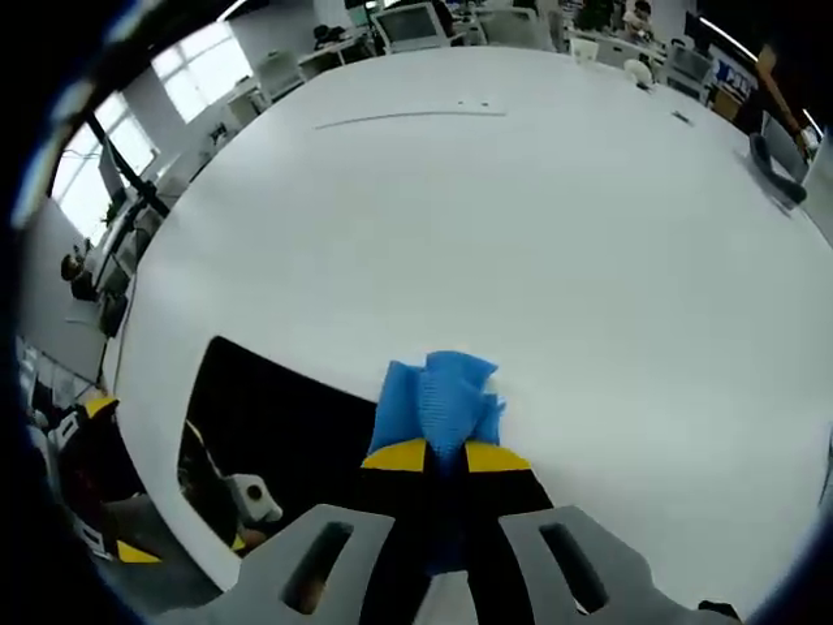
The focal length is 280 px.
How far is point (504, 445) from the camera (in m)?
0.13
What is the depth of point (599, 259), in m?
0.16
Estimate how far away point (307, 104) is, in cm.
44.5
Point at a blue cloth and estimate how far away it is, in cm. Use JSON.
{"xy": [435, 402], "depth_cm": 10.8}
